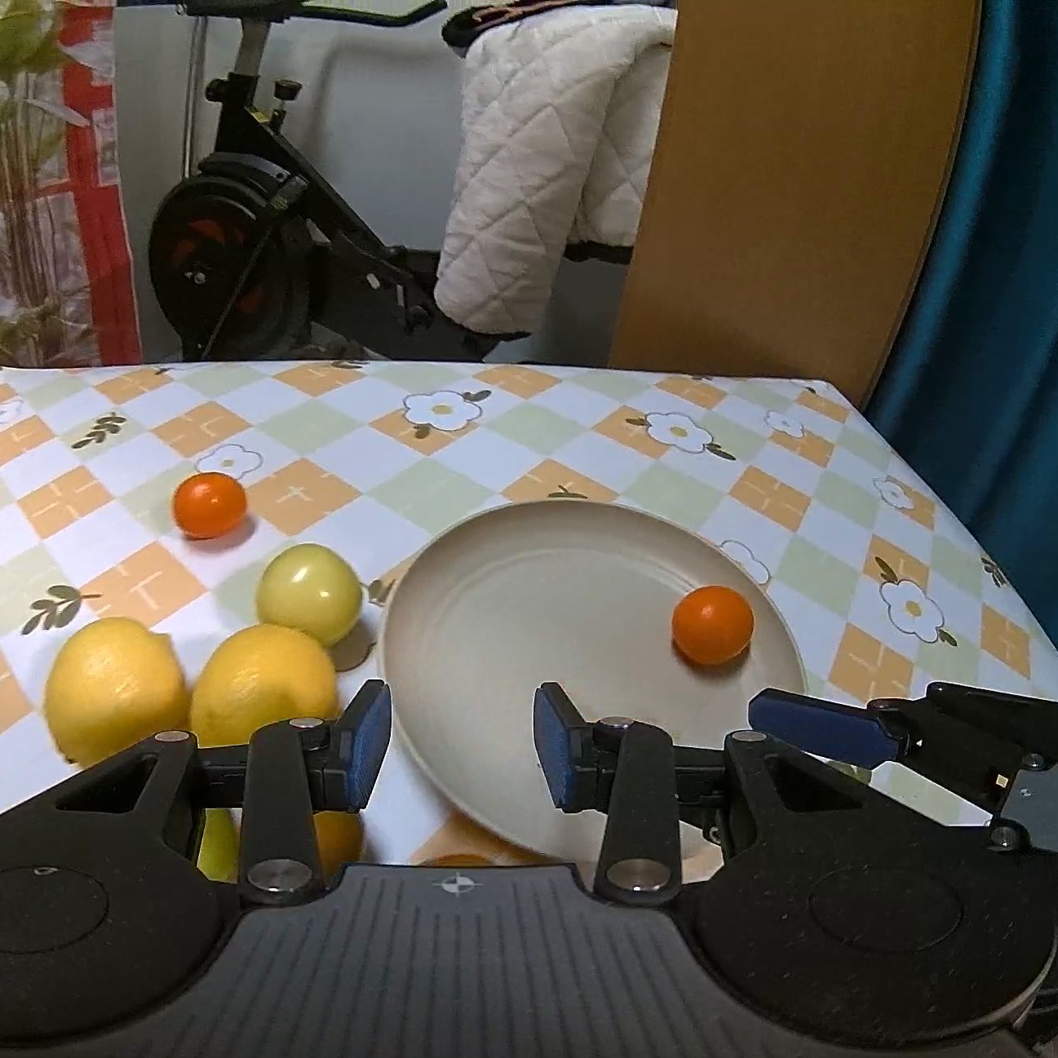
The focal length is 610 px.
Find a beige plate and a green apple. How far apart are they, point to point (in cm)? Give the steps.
Beige plate: at (553, 571), depth ≈ 31.0 cm
Green apple: at (310, 593), depth ≈ 24.8 cm
Gap in the image plane ≈ 11.0 cm
Depth gap = 31.0 − 24.8 = 6.2 cm
Distance = √(gap in the image plane² + depth gap²) = √(11.0² + 6.2²) = 12.6 cm
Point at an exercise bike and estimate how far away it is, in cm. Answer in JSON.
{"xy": [276, 245], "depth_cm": 103.8}
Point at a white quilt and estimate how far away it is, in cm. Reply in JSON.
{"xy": [546, 180], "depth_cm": 65.5}
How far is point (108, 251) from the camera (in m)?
0.837
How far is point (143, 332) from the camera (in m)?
1.303
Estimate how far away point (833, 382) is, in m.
0.576
